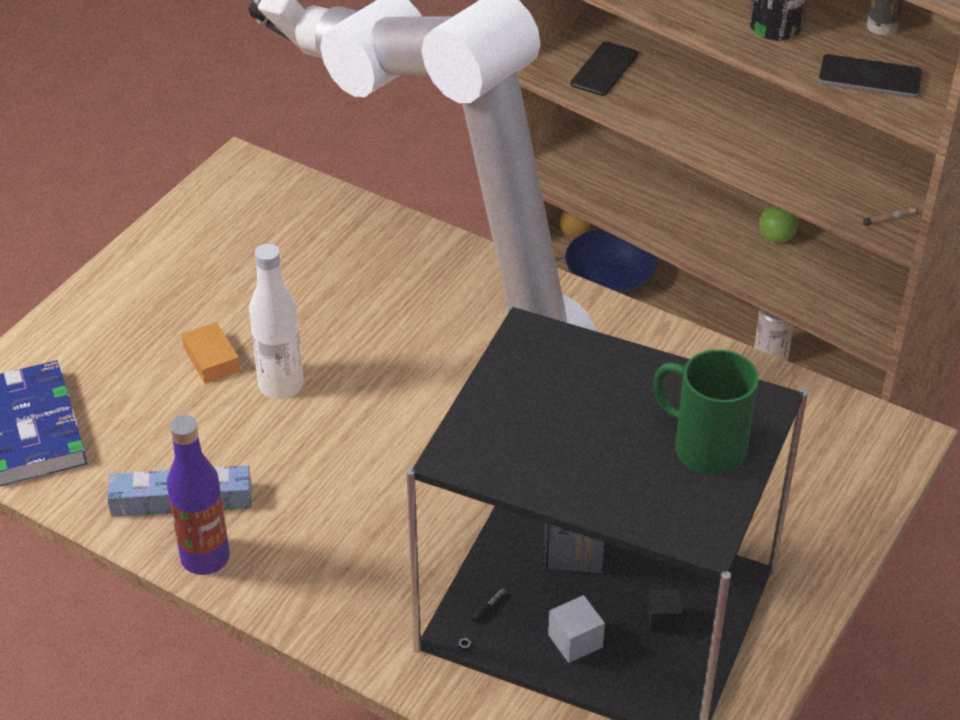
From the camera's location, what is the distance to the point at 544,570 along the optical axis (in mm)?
2164

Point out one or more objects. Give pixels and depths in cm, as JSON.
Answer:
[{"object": "bottle", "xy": [275, 329], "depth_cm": 229.3}]

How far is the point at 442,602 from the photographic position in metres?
2.13

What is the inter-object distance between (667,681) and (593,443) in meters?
0.33

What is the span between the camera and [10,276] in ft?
12.95

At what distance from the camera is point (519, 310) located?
6.730ft

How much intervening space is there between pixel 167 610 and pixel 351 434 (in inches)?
43.61

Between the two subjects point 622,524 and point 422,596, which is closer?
point 622,524

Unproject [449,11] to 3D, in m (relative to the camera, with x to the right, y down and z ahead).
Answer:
(-0.079, -0.898, 4.672)

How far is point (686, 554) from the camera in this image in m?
1.80

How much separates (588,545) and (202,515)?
0.45 meters

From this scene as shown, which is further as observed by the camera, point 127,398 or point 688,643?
point 127,398

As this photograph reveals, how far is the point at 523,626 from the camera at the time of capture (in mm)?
2106

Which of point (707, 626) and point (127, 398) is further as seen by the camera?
point (127, 398)

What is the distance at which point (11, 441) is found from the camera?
2.29 m

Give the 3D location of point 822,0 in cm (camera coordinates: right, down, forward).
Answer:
(57.1, -59.9, 302.1)

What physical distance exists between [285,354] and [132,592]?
116.1cm

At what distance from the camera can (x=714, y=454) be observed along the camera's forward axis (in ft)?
6.08
